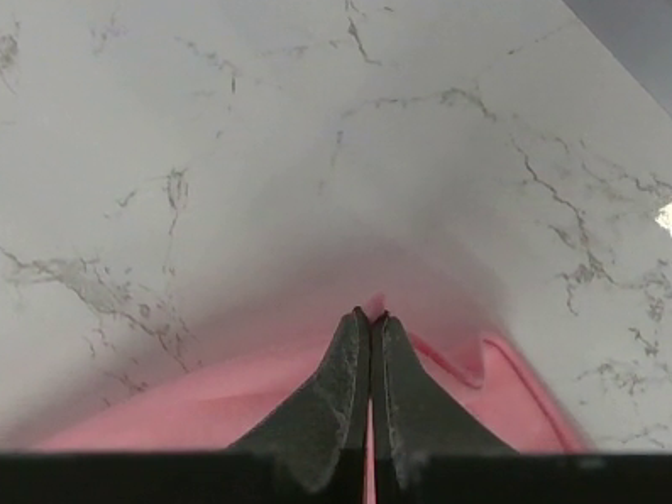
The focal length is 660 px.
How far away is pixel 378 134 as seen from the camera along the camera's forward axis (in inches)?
6.89

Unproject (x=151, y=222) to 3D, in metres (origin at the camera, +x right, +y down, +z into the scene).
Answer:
(-0.056, -0.009, 0.208)

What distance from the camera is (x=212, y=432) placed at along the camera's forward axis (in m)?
0.211

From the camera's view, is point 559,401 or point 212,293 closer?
point 559,401

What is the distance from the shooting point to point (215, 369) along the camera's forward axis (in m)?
0.210

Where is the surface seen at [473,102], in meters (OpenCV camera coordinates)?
(0.035, -0.038, 0.164)

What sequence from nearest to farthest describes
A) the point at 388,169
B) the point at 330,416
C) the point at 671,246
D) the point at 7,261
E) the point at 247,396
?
the point at 330,416, the point at 671,246, the point at 388,169, the point at 247,396, the point at 7,261

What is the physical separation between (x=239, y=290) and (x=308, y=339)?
1.02 inches

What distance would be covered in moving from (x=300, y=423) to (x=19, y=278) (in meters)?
0.178

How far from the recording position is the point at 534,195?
164mm

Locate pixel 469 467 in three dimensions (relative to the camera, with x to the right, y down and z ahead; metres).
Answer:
(0.007, 0.011, 0.033)

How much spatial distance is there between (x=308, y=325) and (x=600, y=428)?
0.279 feet

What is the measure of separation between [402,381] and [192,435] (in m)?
0.131

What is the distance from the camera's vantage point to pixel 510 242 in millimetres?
169

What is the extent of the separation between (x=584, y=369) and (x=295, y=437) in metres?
0.111

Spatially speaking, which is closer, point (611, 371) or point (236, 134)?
point (611, 371)

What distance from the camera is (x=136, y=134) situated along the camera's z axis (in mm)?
203

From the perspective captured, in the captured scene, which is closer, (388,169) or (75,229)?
(388,169)

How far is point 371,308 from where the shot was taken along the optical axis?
18.6cm

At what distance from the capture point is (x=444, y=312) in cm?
17.9

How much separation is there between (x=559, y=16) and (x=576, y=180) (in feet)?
0.129

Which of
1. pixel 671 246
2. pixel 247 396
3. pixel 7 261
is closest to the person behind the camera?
pixel 671 246

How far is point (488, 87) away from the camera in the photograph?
0.532 ft
